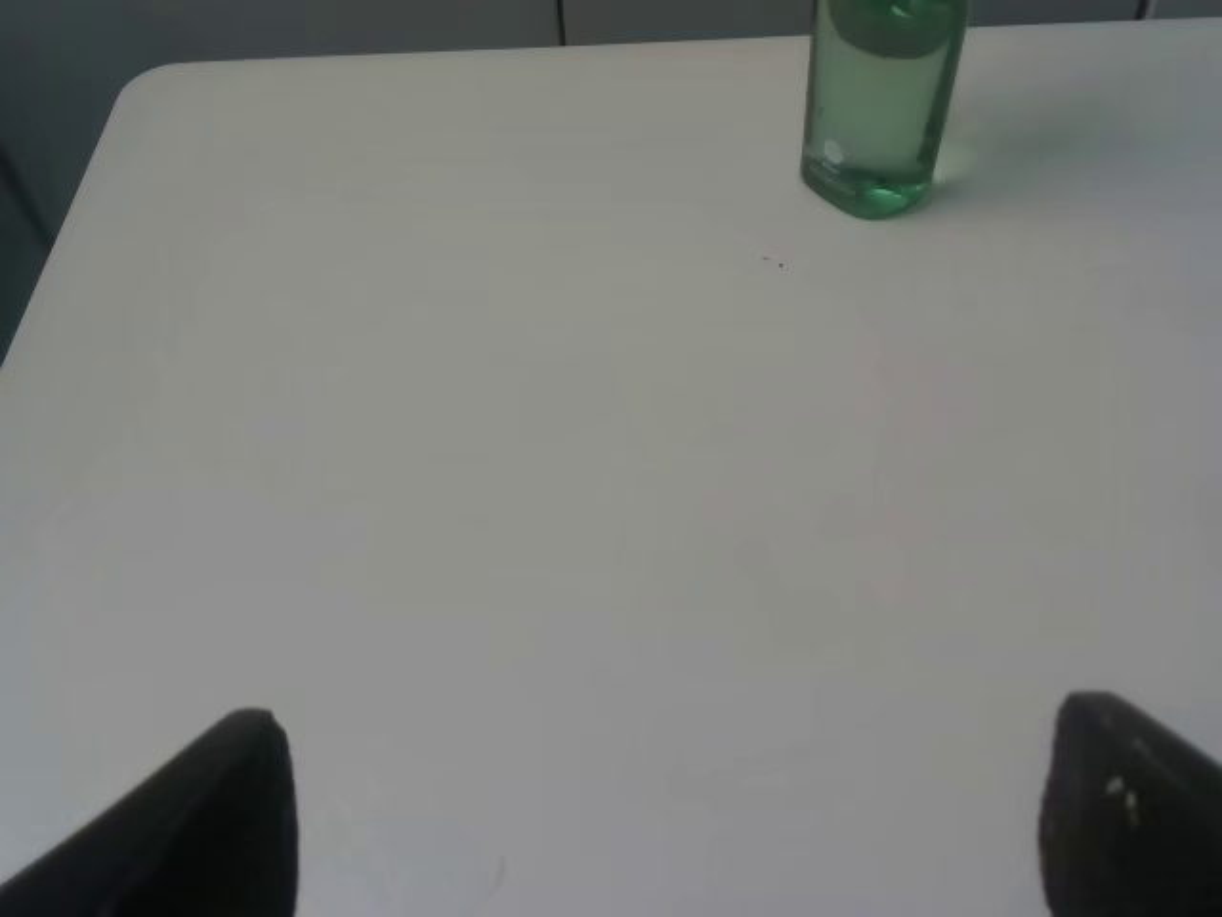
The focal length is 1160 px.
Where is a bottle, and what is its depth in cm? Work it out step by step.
Location: (884, 56)
Edge pixels: (809, 100), (946, 112)
Apparent span = √((946 - 809)² + (112 - 100)²) = 138 px
Physical span ≈ 6.3 cm
Distance from the camera = focal length × physical span / apparent span = 1160 × 6.3 / 138 = 53.0 cm
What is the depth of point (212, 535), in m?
0.465
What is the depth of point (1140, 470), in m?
0.470
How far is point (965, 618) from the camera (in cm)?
42.9
